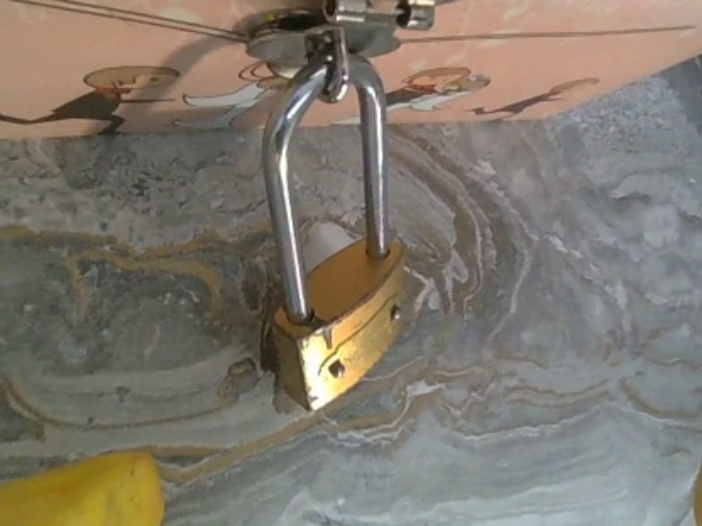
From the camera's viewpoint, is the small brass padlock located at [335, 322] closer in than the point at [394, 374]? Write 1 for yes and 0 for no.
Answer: 1
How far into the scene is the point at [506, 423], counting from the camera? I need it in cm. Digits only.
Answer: 17
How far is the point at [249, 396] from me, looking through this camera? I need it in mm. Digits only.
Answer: 138
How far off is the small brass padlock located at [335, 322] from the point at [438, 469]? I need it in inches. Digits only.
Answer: 2
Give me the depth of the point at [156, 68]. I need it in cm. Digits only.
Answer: 10
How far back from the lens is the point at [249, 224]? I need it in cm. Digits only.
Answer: 14
